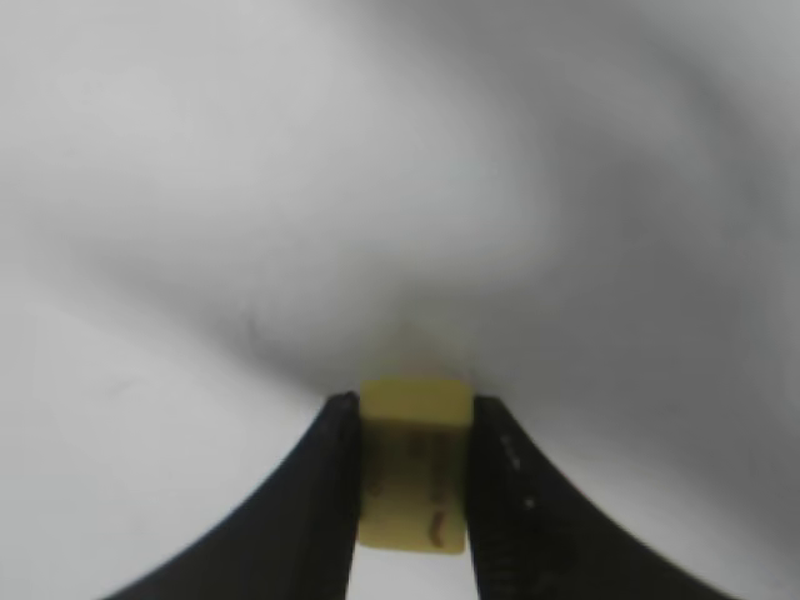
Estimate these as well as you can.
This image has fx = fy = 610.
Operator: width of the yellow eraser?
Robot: 1.9 centimeters
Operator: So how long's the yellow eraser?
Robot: 3.3 centimeters
